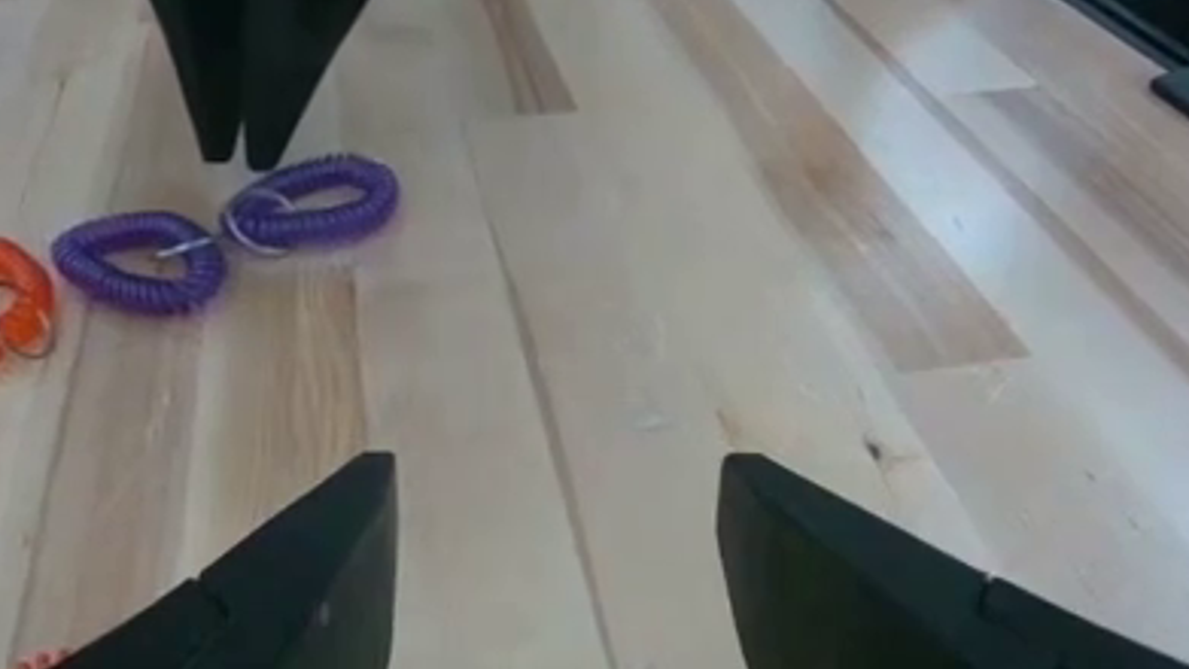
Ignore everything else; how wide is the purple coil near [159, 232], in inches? 2.0
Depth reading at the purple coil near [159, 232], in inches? 12.3
